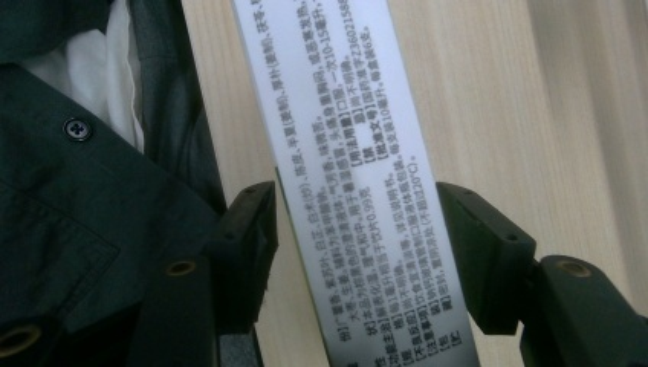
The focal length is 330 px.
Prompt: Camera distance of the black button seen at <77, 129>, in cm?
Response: Roughly 20.8 centimetres from the viewpoint.

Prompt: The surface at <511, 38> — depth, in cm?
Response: About 15.4 centimetres from the camera.

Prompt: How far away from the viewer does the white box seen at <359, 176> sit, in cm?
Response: Approximately 6.0 centimetres.

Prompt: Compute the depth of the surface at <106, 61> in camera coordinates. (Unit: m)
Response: 0.222 metres from the camera.

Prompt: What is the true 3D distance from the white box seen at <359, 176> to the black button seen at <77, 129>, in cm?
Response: Roughly 22.1 centimetres.

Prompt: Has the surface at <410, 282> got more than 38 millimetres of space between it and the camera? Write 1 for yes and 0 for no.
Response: 1

